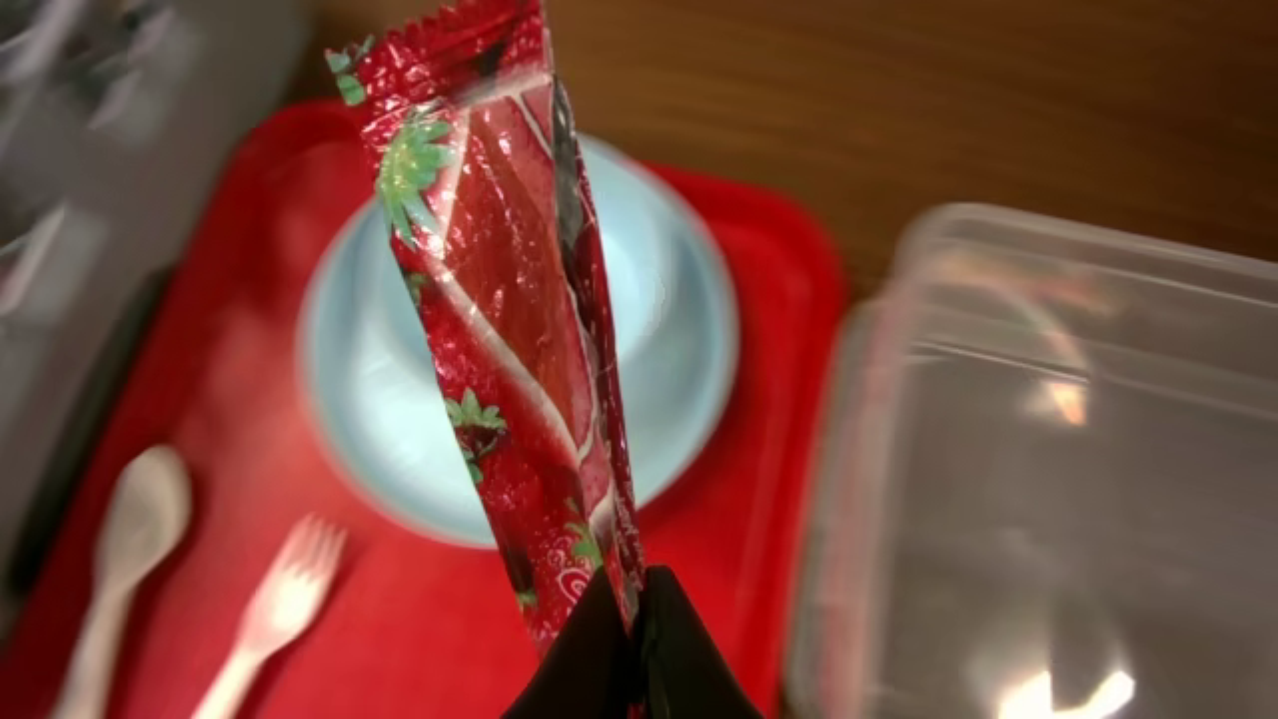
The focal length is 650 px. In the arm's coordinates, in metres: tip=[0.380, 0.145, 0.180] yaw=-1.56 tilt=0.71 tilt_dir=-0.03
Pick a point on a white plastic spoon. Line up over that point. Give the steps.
White plastic spoon: pixel (148, 512)
Going straight down, the gripper lands at: (618, 561)
Gap right in the image ~ -0.198 m
Gap up in the image ~ 0.016 m
Image right, in the arm's axes = (cos(yaw), sin(yaw)) = (cos(-1.56), sin(-1.56)) = (0.011, -1.000)
Image up, in the arm's axes = (-sin(yaw), cos(yaw)) = (1.000, 0.011)
Move = gap right * image right + gap up * image up = -0.198 * (0.011, -1.000) + 0.016 * (1.000, 0.011) = (0.014, 0.198) m
Target = tip + move = (0.380, 0.145) + (0.014, 0.198) = (0.394, 0.343) m
Distance to move = sqrt(0.014**2 + 0.198**2) = 0.198 m
Lined up already (within 0.02 m)? 0.198 >= 0.02, so no
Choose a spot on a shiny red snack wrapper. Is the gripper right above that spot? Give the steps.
Shiny red snack wrapper: pixel (450, 88)
Going straight down, the gripper lands at: (618, 561)
Gap right in the image ~ -0.022 m
Gap up in the image ~ 0.056 m
Image right, in the arm's axes = (cos(yaw), sin(yaw)) = (cos(-1.56), sin(-1.56)) = (0.011, -1.000)
Image up, in the arm's axes = (-sin(yaw), cos(yaw)) = (1.000, 0.011)
Move = gap right * image right + gap up * image up = -0.022 * (0.011, -1.000) + 0.056 * (1.000, 0.011) = (0.056, 0.023) m
Target = tip + move = (0.380, 0.145) + (0.056, 0.023) = (0.436, 0.168) m
Distance to move = sqrt(0.056**2 + 0.023**2) = 0.061 m
Lined up (within 0.02 m)? 0.061 >= 0.02, so no
